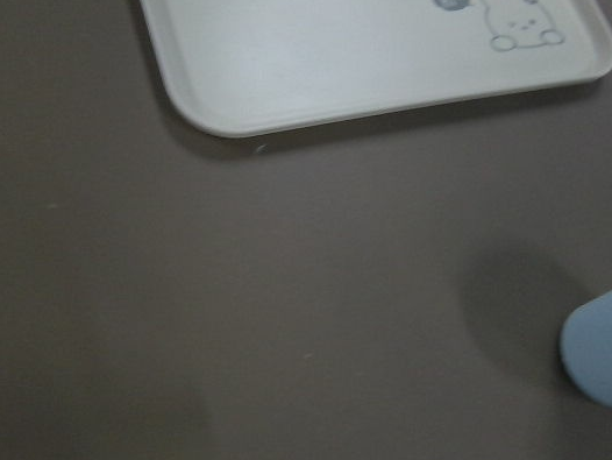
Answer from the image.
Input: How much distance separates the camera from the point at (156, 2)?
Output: 0.309 m
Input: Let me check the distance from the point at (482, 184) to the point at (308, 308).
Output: 0.132 m
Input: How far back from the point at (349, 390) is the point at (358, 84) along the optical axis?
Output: 0.058 m
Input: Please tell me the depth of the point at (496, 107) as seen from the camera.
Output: 0.345 m
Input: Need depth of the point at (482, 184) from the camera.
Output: 0.324 m
